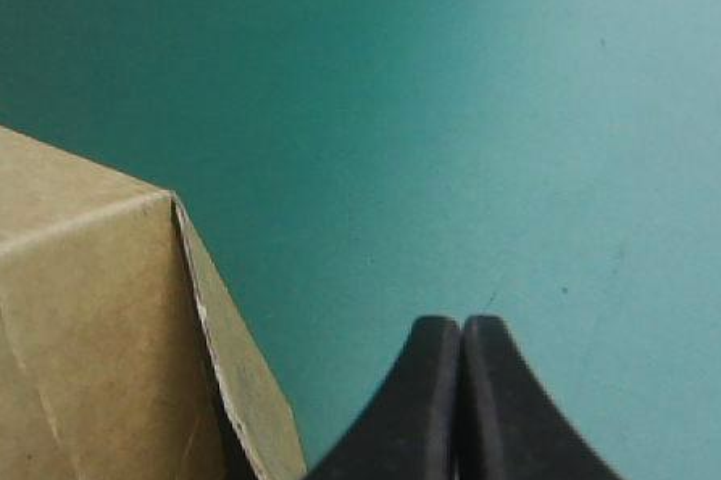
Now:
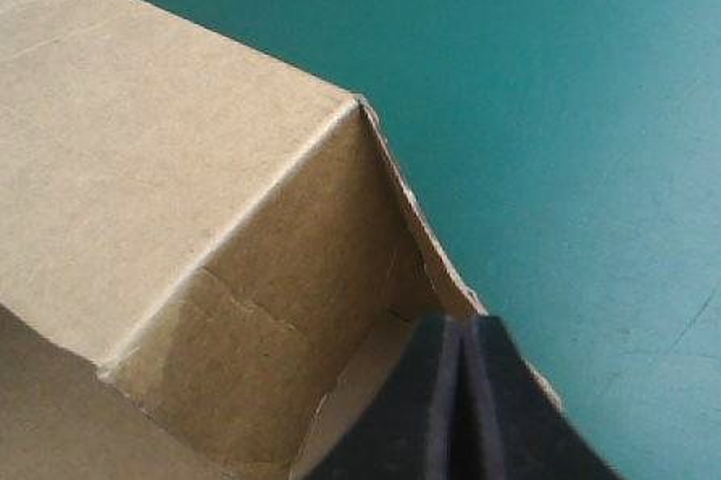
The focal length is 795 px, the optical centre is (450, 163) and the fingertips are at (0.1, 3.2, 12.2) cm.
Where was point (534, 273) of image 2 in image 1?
[341, 287]
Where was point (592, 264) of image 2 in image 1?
[393, 274]
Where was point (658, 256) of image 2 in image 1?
[450, 262]
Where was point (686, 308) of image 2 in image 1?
[476, 303]
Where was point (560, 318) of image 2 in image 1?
[367, 324]
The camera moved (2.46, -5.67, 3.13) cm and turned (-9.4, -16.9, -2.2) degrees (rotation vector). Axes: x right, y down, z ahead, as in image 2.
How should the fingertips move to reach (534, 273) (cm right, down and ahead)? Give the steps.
Match in image 1: (341, 287)
Lens distortion: small
Without the rotation = (341, 287) rotated by (9.4, 16.9, 2.2) degrees = (575, 155)
Parallax in y = 155 - 273 = -118 px
Pixels from centre = 155 - 163 = -8 px
Depth = (focal length · move down - pixels from centre · move ahead) / parallax = (795 · (-5.67) - (-8) · 3.13) / (-118) = (-4507.65 - (-25.04)) / (-118) = -4482.61 / (-118) = 38.0 cm
Right of the camera = (x - centre x) · depth / focal length = (534 - 450) · 38.0 / 795 = 4.0 cm
Down from the camera = (y - centre y) · depth / focal length = (273 - 163) · 38.0 / 795 = 5.3 cm
Offset = (right, down, depth) - fingertips = (4.0, 5.3, 38.0) - (0.1, 3.2, 12.2) = (3.9, 2.1, 25.8) cm
If I closed now, would that point be between the fingertips? no
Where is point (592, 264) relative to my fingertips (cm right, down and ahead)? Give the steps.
Match in image 1: (393, 274)
Lens distortion: small
Without the rotation = (393, 274) rotated by (9.4, 16.9, 2.2) degrees = (629, 145)
Parallax in y = 145 - 264 = -119 px
Pixels from centre = 145 - 163 = -18 px
Depth = (focal length · move down - pixels from centre · move ahead) / parallax = (795 · (-5.67) - (-18) · 3.13) / (-119) = (-4507.65 - (-56.34)) / (-119) = -4451.31 / (-119) = 37.4 cm
Right of the camera = (x - centre x) · depth / focal length = (592 - 450) · 37.4 / 795 = 6.7 cm
Down from the camera = (y - centre y) · depth / focal length = (264 - 163) · 37.4 / 795 = 4.8 cm
Offset = (right, down, depth) - fingertips = (6.7, 4.8, 37.4) - (0.1, 3.2, 12.2) = (6.6, 1.6, 25.2) cm
If I closed now, would that point be between the fingertips? no
